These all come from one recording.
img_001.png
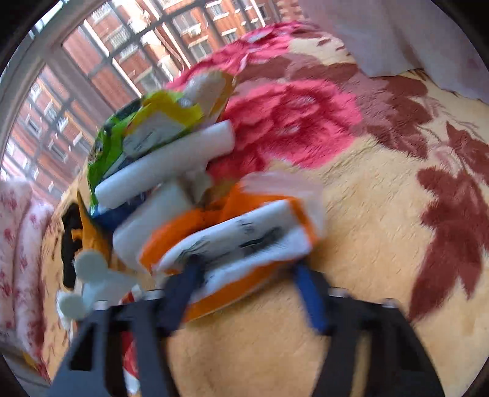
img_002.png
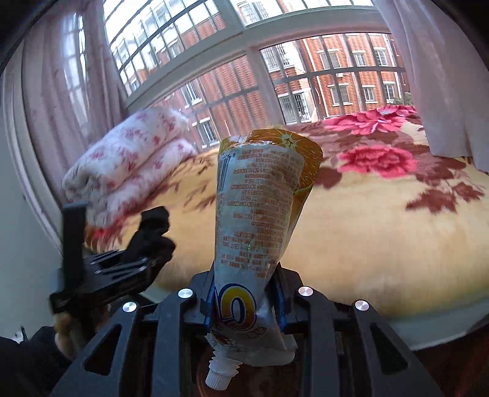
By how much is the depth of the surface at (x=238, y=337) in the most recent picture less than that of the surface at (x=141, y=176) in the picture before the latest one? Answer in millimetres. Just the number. 23
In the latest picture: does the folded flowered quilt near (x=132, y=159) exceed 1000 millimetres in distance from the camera No.
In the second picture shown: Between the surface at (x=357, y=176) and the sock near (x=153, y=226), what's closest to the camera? sock near (x=153, y=226)
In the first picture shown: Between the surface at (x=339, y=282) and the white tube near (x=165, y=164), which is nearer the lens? surface at (x=339, y=282)
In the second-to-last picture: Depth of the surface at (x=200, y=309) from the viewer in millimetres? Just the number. 92
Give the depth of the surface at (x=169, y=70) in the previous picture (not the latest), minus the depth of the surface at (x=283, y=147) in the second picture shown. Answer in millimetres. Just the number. 346
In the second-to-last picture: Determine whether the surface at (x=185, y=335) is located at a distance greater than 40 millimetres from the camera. Yes.
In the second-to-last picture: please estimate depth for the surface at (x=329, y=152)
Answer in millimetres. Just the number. 142
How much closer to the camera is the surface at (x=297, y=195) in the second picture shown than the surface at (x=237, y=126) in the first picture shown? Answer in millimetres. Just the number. 99
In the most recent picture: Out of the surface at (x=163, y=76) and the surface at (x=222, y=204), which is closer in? surface at (x=222, y=204)
